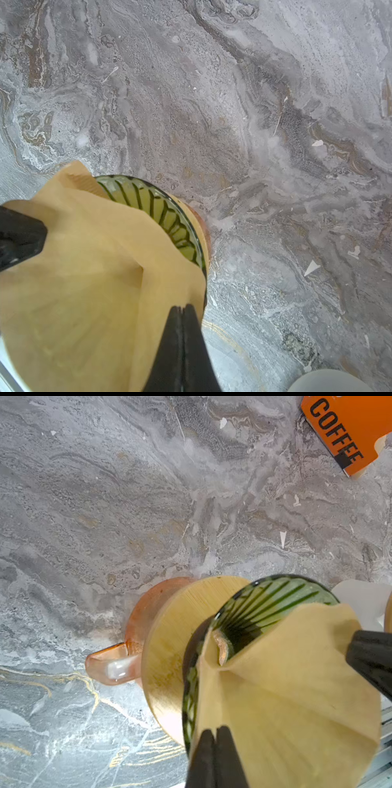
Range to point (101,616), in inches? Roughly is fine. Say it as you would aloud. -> nine inches
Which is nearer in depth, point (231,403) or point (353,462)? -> point (231,403)
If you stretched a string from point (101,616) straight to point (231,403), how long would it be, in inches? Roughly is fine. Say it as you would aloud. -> ten inches
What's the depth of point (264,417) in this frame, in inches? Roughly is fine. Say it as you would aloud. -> twelve inches
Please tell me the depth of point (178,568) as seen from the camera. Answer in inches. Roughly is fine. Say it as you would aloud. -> ten inches
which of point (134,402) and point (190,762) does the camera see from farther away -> point (134,402)
